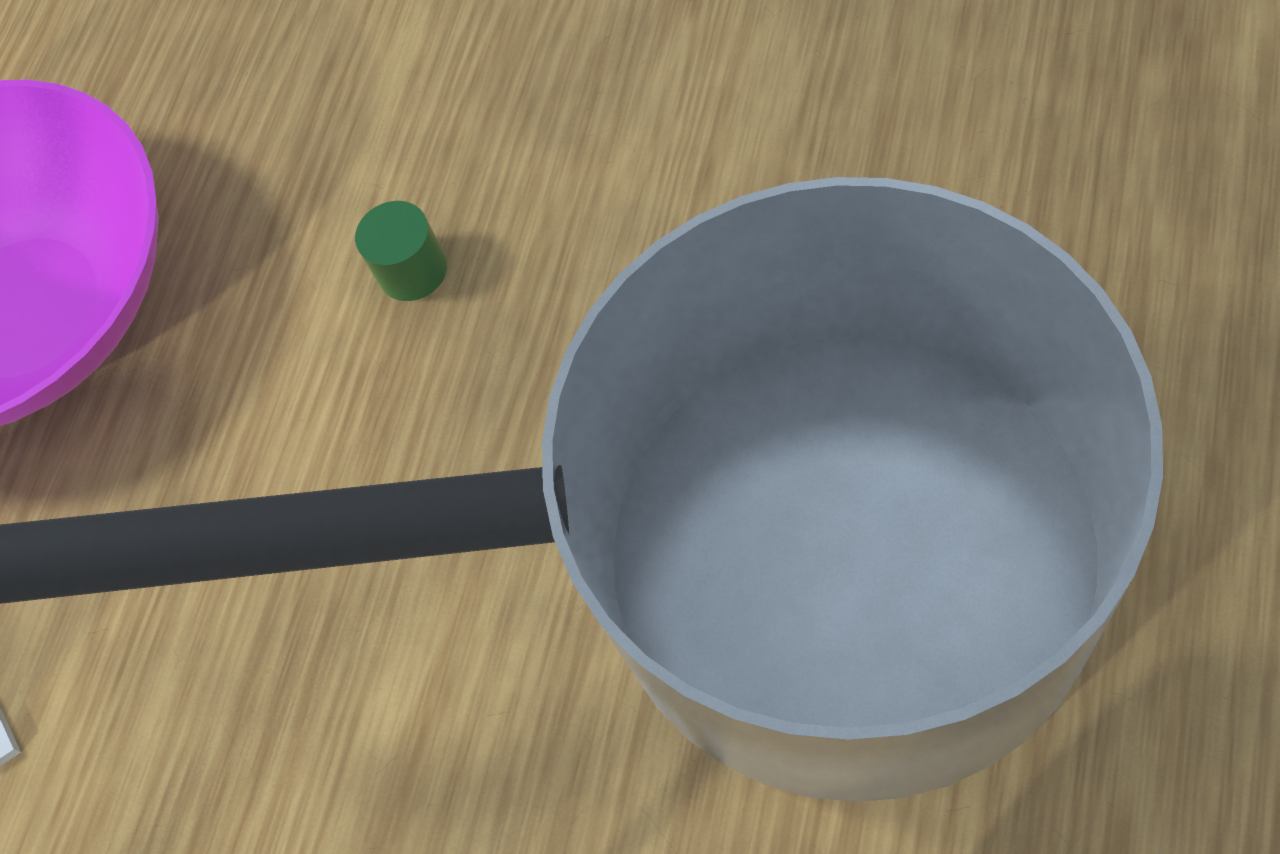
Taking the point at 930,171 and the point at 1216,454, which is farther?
the point at 930,171

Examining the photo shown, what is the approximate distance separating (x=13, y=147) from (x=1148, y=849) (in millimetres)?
491

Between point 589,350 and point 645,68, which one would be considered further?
point 645,68

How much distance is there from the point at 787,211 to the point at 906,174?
0.117 metres

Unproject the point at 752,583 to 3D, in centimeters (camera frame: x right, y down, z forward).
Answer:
(3.7, 5.2, 49.0)

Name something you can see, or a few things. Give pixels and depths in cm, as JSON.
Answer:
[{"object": "pot", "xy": [780, 487], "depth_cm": 50.3}]

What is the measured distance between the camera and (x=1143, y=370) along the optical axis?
1.322ft

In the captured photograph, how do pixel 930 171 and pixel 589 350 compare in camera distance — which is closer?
pixel 589 350

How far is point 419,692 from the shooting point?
19.50 inches

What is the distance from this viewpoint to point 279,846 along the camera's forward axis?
480 millimetres

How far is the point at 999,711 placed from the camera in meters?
0.380

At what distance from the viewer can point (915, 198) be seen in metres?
0.441

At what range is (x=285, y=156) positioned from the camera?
601 mm

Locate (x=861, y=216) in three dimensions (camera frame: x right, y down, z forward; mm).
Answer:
(68, -65, 456)

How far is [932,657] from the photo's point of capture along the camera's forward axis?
47.0 centimetres

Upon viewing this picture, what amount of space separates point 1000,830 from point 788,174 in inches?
9.89

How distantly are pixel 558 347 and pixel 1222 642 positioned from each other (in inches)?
9.74

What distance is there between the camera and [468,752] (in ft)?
1.588
